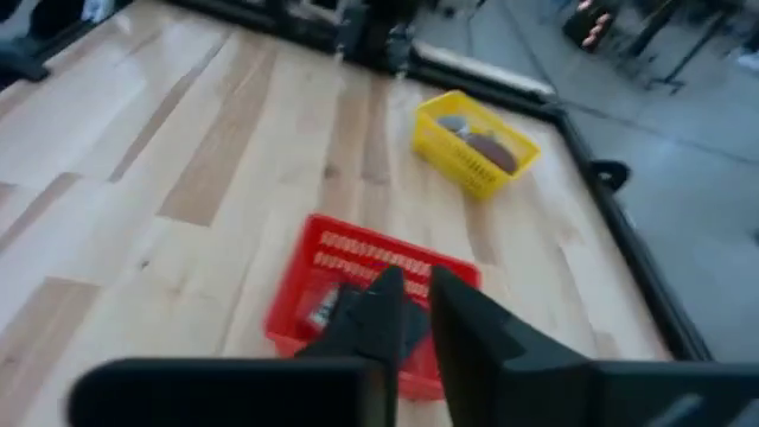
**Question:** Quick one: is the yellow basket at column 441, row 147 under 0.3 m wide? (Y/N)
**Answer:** Y

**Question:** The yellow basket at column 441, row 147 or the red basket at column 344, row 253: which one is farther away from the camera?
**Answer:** the yellow basket

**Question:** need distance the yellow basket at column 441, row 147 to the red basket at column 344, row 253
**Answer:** ~22.0 cm

